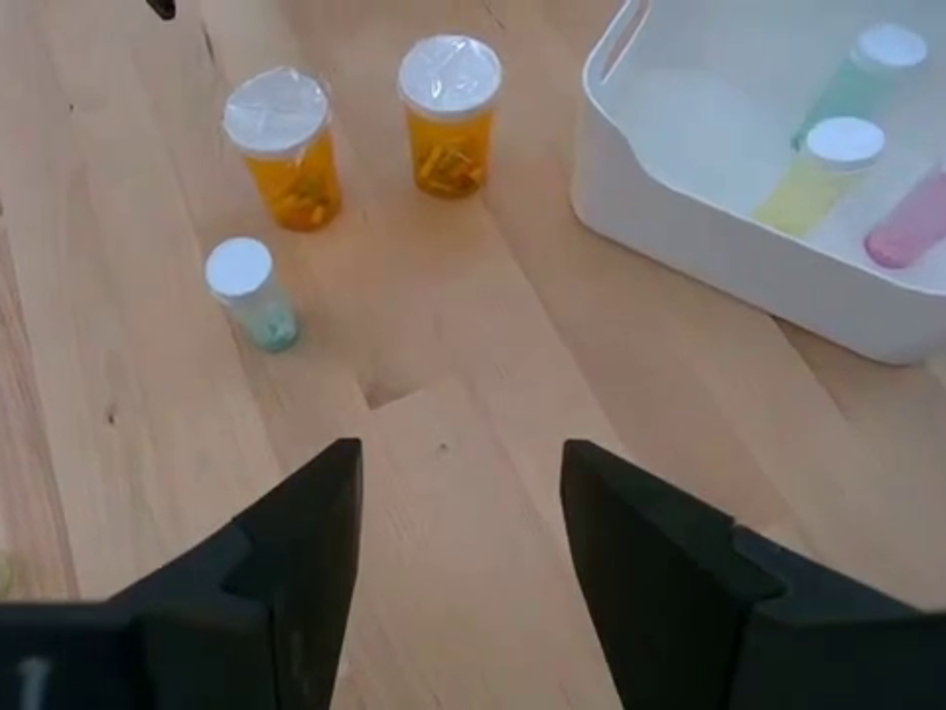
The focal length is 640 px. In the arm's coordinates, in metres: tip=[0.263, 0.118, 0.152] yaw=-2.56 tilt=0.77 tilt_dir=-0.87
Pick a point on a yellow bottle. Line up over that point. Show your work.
Yellow bottle: at (450, 66)
Spot straight below the gripper: (480, 562)
Offset right in the image ≈ -0.006 m
Offset up in the image ≈ 0.202 m
Image right, in the arm's axes = (cos(yaw), sin(yaw)) = (cos(-2.56), sin(-2.56)) = (-0.836, -0.549)
Image up, in the arm's axes = (-sin(yaw), cos(yaw)) = (0.549, -0.836)
Move = offset right × image right + offset up × image up = -0.006 × (-0.836, -0.549) + 0.202 × (0.549, -0.836) = (0.116, -0.166) m
New position = tip + move = (0.263, 0.118) + (0.116, -0.166) = (0.379, -0.048) m
Length of the move = √(0.116² + (-0.166)²) = 0.203 m
Lined up before the move (within 0.02 m)? 0.203 ≥ 0.02, so no
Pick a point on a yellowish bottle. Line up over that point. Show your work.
Yellowish bottle: at (844, 141)
Spot straight below the gripper: (480, 562)
Offset right in the image ≈ 0.150 m
Offset up in the image ≈ 0.153 m
Image right, in the arm's axes = (cos(yaw), sin(yaw)) = (cos(-2.56), sin(-2.56)) = (-0.836, -0.549)
Image up, in the arm's axes = (-sin(yaw), cos(yaw)) = (0.549, -0.836)
Move = offset right × image right + offset up × image up = 0.150 × (-0.836, -0.549) + 0.153 × (0.549, -0.836) = (-0.041, -0.210) m
New position = tip + move = (0.263, 0.118) + (-0.041, -0.210) = (0.222, -0.092) m
Length of the move = √((-0.041)² + (-0.210)²) = 0.214 m
Lined up before the move (within 0.02 m)? 0.214 ≥ 0.02, so no
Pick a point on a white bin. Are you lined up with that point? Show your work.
White bin: at (710, 70)
Spot straight below the gripper: (480, 562)
Offset right in the image ≈ 0.135 m
Offset up in the image ≈ 0.258 m
Image right, in the arm's axes = (cos(yaw), sin(yaw)) = (cos(-2.56), sin(-2.56)) = (-0.836, -0.549)
Image up, in the arm's axes = (-sin(yaw), cos(yaw)) = (0.549, -0.836)
Move = offset right × image right + offset up × image up = 0.135 × (-0.836, -0.549) + 0.258 × (0.549, -0.836) = (0.029, -0.290) m
New position = tip + move = (0.263, 0.118) + (0.029, -0.290) = (0.292, -0.172) m
Length of the move = √(0.029² + (-0.290)²) = 0.291 m
Lined up (within 0.02 m)? 0.291 ≥ 0.02, so no
